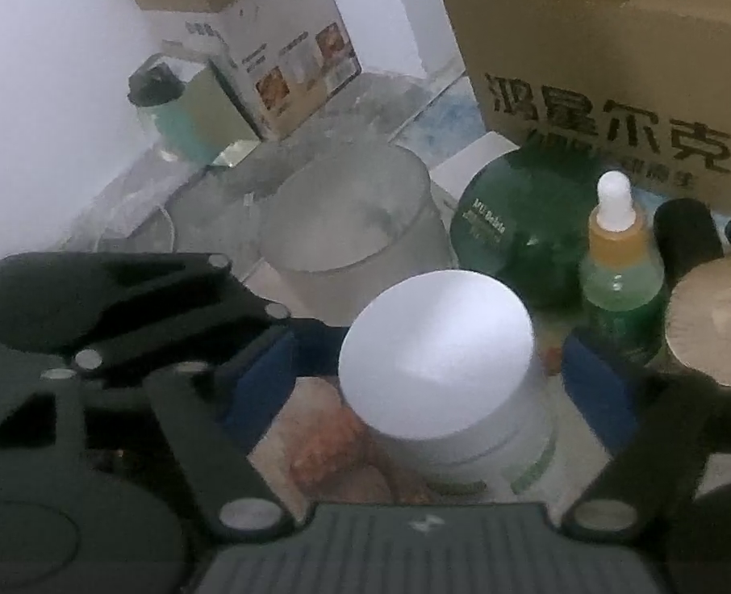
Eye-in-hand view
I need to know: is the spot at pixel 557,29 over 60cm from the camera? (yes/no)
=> No
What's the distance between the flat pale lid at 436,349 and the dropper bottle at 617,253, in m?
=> 0.094m
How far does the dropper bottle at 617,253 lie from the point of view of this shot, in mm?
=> 190mm
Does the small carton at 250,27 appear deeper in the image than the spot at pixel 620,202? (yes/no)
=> Yes
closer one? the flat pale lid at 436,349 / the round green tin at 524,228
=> The flat pale lid
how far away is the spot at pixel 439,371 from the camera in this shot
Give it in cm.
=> 12.8cm
